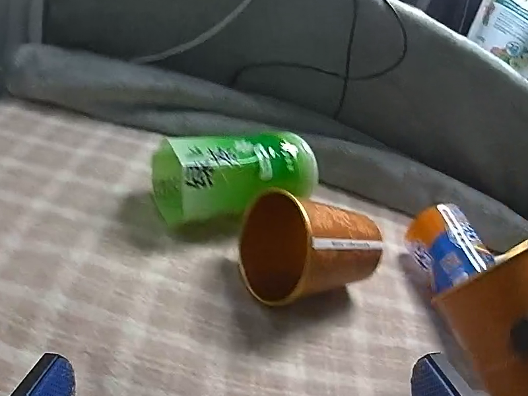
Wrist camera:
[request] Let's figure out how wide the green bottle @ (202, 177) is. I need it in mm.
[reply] 55mm
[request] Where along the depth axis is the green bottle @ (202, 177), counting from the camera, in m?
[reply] 0.257m
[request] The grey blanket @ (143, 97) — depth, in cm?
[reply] 35.4cm
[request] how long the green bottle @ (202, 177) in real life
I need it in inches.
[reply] 4.8in
